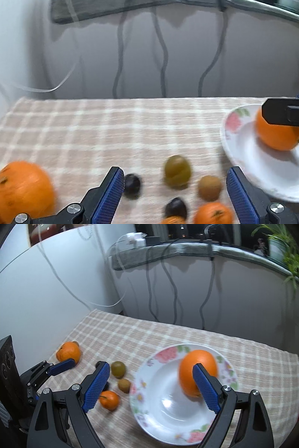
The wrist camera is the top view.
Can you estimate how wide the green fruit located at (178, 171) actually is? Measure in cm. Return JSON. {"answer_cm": 3.0}
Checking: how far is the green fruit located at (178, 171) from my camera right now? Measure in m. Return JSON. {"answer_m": 0.196}
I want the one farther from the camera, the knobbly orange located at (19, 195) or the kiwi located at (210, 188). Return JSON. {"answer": "kiwi"}
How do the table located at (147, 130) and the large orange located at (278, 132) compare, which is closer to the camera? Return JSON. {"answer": "large orange"}
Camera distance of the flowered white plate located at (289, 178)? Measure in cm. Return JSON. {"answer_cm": 21.3}
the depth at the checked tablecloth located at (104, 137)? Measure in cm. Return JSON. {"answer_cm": 25.3}
